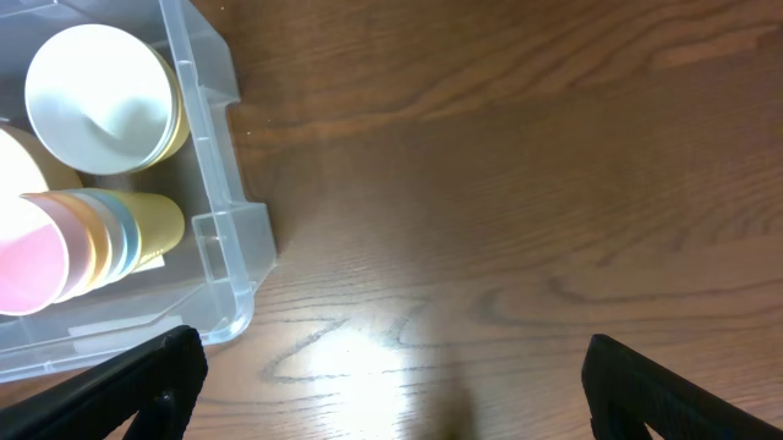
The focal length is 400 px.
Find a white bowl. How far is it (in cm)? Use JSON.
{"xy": [99, 99], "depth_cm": 34.2}
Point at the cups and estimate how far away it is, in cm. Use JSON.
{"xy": [85, 245], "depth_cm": 25.5}
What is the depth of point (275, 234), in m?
0.40
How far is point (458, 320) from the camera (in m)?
0.41
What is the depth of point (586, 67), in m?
0.38
